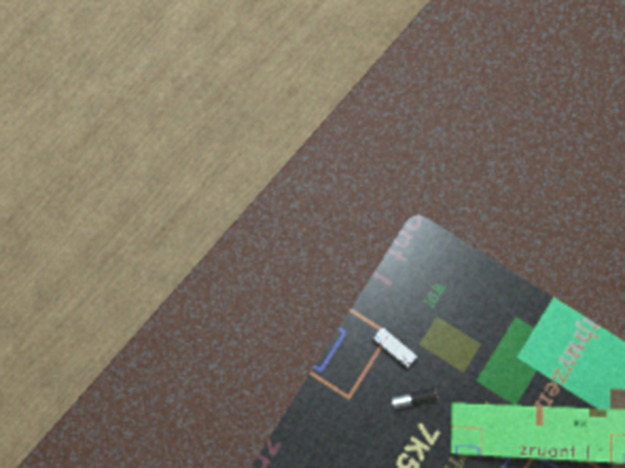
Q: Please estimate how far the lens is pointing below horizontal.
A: 82°
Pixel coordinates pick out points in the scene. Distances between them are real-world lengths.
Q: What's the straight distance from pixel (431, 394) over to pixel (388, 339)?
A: 3 in
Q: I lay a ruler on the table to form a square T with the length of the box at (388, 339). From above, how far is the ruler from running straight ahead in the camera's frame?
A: 40°
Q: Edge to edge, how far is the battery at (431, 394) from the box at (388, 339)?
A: 1 in
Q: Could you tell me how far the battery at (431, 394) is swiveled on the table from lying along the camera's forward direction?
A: 80°
